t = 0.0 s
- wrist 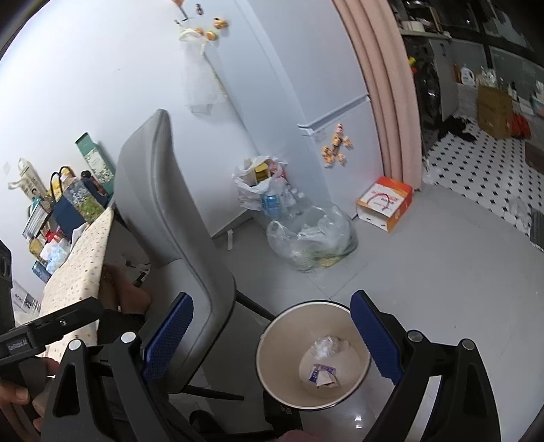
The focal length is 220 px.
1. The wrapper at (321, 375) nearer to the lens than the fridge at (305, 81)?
yes
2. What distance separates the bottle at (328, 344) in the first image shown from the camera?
52.1 centimetres
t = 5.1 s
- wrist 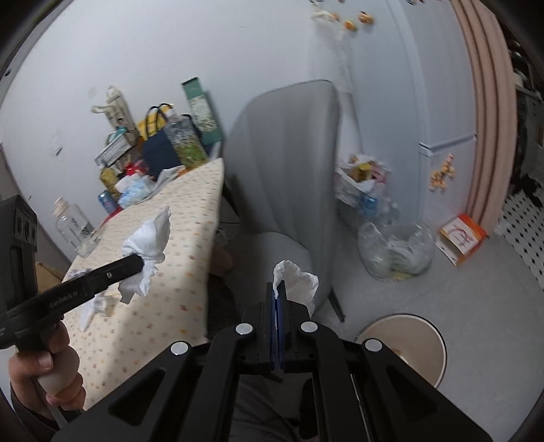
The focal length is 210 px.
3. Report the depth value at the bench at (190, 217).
38.4 centimetres
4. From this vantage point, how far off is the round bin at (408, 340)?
43.0 centimetres
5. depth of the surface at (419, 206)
76.9 centimetres
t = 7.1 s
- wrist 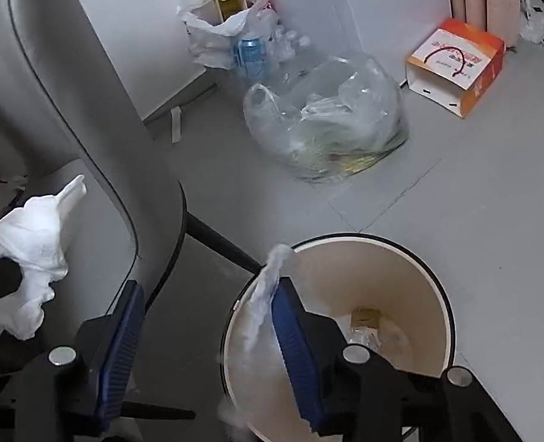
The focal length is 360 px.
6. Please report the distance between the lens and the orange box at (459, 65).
80.8 centimetres
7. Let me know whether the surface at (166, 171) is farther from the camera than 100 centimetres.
no
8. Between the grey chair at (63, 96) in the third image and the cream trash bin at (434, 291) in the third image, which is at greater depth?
the cream trash bin
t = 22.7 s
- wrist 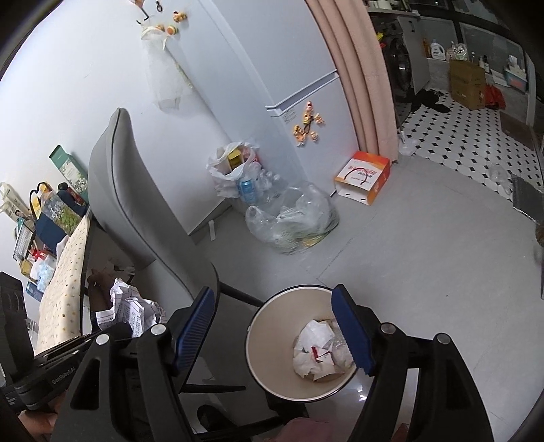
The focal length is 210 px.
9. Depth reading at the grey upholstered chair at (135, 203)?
31.2 centimetres
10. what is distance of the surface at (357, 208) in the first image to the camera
105.2 centimetres
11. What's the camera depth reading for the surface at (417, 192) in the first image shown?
102.5 centimetres
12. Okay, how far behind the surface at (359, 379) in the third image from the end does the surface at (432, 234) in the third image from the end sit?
59.1 centimetres
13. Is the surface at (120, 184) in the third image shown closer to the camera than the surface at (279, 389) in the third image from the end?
yes
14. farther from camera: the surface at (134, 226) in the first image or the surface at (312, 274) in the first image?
the surface at (312, 274) in the first image
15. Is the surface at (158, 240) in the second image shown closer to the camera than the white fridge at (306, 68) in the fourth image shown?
yes
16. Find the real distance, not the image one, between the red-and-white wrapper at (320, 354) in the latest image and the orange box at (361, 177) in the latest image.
79.4 centimetres
